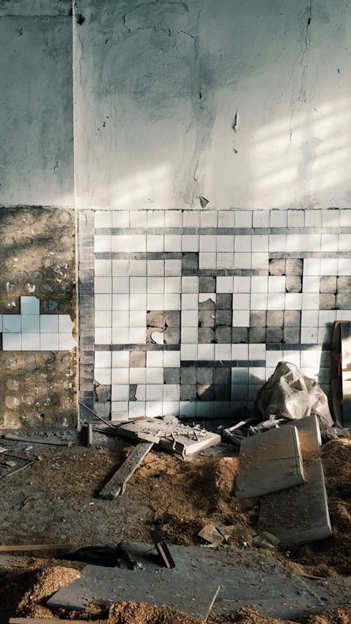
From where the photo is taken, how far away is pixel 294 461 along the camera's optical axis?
3.72 metres

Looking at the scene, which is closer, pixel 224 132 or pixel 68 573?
pixel 68 573

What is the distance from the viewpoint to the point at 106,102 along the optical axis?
4.85m

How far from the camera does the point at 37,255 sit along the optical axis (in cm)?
485

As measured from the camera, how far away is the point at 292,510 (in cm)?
335

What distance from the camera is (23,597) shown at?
7.28ft

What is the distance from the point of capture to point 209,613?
2.30 meters

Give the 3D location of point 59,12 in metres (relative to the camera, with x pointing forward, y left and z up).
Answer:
(4.61, 1.02, 2.66)

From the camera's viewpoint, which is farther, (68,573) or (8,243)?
(8,243)

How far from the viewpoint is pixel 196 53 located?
15.8ft

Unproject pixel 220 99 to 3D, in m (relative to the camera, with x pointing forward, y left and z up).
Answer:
(4.88, -0.43, 1.99)

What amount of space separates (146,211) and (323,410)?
252 cm

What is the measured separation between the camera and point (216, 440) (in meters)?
4.66

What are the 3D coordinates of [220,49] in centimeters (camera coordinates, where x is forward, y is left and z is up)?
(482, -41, 243)

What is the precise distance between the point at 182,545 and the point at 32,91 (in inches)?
157

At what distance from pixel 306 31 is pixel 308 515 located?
420 cm

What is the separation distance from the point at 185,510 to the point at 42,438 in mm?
1833

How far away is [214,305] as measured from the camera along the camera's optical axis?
198 inches

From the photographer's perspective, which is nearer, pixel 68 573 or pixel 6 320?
pixel 68 573

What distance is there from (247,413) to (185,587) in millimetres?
2647

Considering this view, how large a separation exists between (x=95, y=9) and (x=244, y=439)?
4062mm
